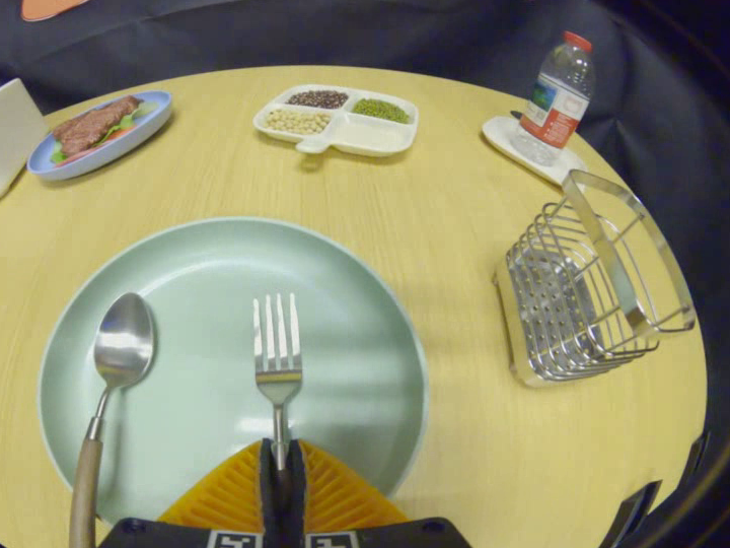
1. Taking depth into account, what's the distance between pixel column 282, row 155 and the wooden-handled spoon at pixel column 112, row 380?
~24.4 cm
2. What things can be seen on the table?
Plates, a spoon, a fork, a divided dish of beans, a bottle, a wire basket and some food
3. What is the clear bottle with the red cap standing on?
A small white dish
4. Figure out whether the silver fork at pixel column 279, row 349 or pixel column 199, row 74 is nearer the camera.
The silver fork at pixel column 279, row 349 is closer to the camera.
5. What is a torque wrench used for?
Tightening bolts to a set torque
6. Please tell me the depth of the pale green plate at pixel column 345, row 267 as seen from the camera.
17.8 cm, roughly.
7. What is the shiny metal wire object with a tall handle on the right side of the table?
A wire basket
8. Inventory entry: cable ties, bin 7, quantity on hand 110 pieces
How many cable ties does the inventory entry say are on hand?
The entry lists 110 pieces on hand.
9. What's the z-distance of the wooden-handled spoon at pixel column 112, row 380 from the camera?
About 12.2 cm from the camera.
